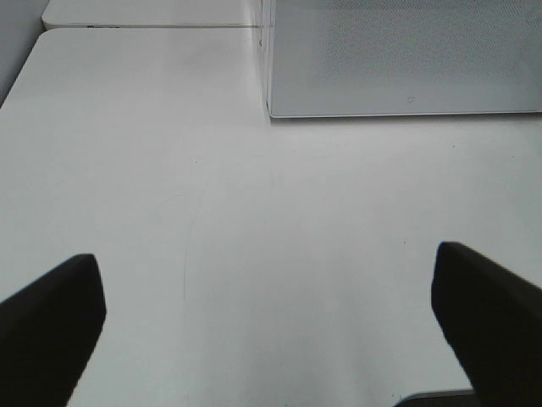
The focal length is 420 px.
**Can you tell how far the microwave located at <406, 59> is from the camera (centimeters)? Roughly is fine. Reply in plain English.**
The depth of the microwave located at <406, 59> is 48 cm.

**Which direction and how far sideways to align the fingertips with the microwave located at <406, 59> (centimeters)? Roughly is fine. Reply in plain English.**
In the left-right direction, the microwave located at <406, 59> is displaced from the claw by 16 cm to the right.

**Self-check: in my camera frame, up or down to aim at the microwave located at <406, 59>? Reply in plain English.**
Per the wrist feed, pointing the jaws at the microwave located at <406, 59> needs a move up.

